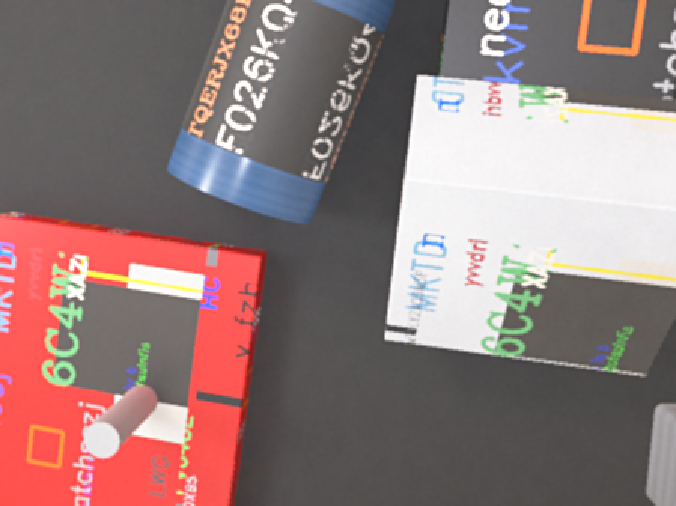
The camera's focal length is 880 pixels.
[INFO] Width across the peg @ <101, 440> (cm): 1.2cm
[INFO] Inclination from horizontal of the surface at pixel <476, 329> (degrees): 41 degrees
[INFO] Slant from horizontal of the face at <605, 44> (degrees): 0 degrees
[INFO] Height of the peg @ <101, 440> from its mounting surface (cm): 4.5cm
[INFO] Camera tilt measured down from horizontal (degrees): 82 degrees
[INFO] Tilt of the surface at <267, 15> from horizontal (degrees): 17 degrees
